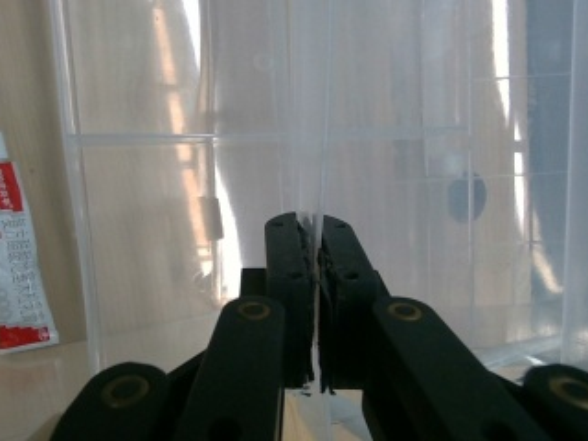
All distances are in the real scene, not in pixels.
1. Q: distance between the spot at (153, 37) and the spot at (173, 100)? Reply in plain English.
Straight line: 4.2 cm.
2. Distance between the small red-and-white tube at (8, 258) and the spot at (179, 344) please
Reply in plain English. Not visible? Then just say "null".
Roughly 12.7 cm.
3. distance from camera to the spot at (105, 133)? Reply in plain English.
Around 25.5 cm.
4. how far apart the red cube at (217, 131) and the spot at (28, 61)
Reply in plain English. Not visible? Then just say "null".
null
